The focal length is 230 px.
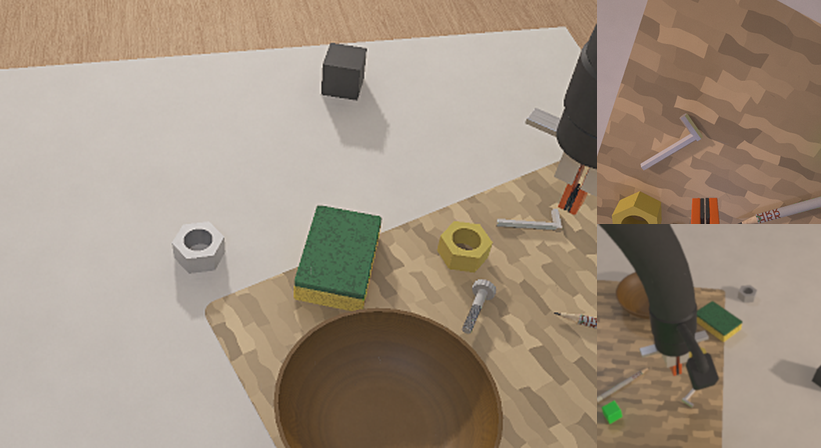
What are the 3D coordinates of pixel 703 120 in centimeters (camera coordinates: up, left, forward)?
(-0.7, 0.4, 18.5)

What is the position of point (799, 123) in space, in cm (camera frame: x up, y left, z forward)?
(-0.9, -7.2, 18.7)

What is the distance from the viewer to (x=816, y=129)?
0.189m

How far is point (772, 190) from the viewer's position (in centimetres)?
20.6

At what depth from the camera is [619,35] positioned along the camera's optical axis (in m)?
0.165

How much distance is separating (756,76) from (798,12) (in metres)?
0.049

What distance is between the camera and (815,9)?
0.536 feet

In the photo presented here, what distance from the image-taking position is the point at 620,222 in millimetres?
189

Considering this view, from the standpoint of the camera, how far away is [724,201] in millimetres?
209

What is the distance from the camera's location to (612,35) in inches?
6.50

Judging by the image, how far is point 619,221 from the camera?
18.9cm

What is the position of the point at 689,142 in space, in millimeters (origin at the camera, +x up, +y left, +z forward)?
(-24, 16, 183)

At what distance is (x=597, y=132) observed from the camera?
0.186 m
